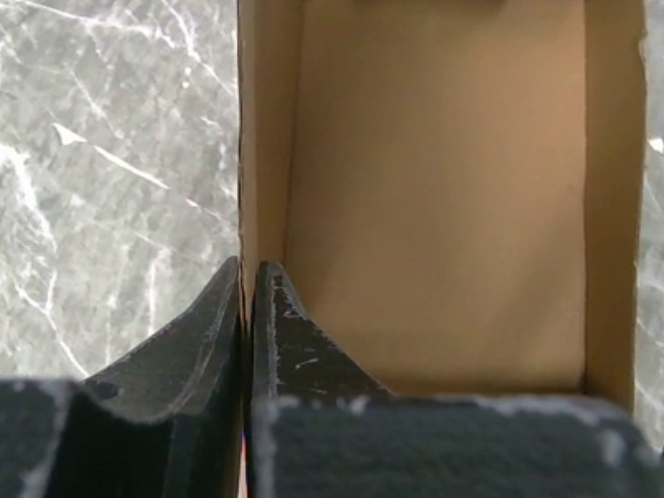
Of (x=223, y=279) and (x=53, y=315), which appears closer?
(x=223, y=279)

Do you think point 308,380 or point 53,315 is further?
point 53,315

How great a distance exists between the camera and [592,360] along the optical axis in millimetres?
376

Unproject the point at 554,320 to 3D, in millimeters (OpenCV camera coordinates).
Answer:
(127, 41, 386)

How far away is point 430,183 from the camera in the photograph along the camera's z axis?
0.398 metres

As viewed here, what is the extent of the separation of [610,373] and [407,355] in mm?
108

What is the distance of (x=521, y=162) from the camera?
0.396 m

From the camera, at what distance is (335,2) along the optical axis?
0.412 meters

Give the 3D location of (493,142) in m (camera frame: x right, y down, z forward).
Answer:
(0.098, -0.065, 0.398)

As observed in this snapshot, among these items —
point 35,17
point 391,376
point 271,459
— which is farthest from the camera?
point 35,17

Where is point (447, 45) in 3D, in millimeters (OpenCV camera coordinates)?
(73, -129, 405)

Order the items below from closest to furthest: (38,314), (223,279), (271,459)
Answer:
(271,459)
(223,279)
(38,314)

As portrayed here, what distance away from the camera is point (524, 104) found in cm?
39.9

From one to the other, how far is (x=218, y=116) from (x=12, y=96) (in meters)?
0.156

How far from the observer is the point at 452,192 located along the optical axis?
1.303 feet

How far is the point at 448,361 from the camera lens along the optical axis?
386mm

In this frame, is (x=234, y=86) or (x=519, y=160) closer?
(x=519, y=160)

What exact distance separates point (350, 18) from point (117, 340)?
255 millimetres

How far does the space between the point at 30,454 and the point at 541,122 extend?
1.318ft

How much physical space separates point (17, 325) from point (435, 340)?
0.268 metres

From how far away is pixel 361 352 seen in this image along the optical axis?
0.391m

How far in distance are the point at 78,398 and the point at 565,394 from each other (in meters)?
0.382

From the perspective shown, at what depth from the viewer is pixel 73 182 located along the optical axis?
427 millimetres
